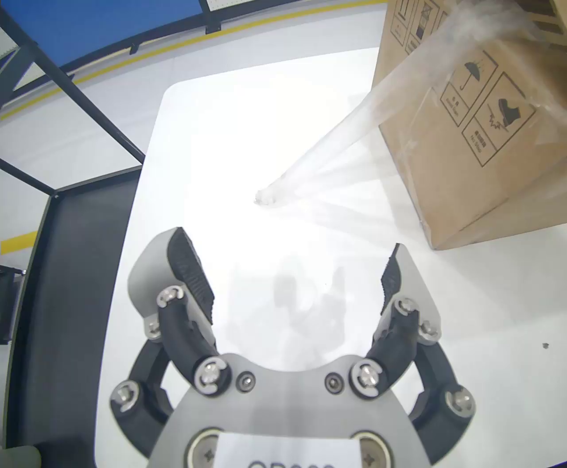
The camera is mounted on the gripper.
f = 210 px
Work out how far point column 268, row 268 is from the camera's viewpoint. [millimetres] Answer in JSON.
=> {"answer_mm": 242}
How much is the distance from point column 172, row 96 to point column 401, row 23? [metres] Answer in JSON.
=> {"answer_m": 0.397}
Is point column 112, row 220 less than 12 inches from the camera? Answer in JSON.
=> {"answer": false}
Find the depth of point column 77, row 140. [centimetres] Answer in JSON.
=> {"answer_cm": 140.6}
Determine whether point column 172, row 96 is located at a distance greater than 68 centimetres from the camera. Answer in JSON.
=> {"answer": false}
